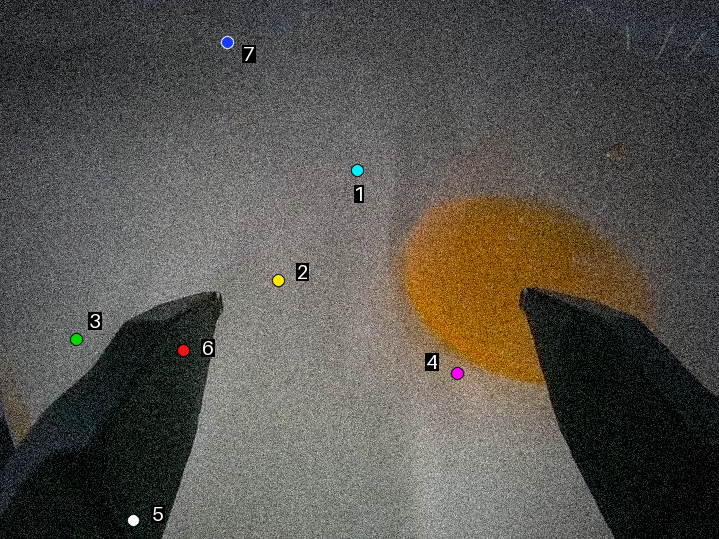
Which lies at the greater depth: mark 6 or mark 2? mark 2
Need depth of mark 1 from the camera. ~0.24 metres
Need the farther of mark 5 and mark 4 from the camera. mark 4
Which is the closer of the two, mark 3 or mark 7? mark 3
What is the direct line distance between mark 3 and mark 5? ~0.12 metres
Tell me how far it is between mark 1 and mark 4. ~0.13 metres
